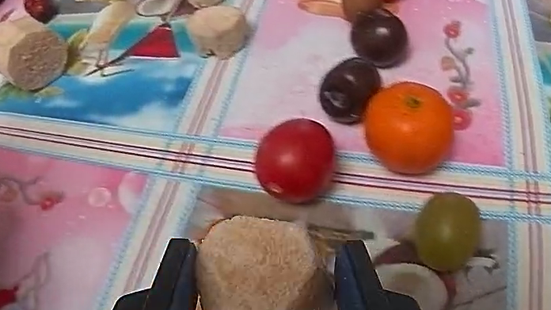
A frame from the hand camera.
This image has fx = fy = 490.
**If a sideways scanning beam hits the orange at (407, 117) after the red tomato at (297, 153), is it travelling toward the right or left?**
Right

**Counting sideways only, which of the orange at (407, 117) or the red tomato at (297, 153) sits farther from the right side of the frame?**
The red tomato

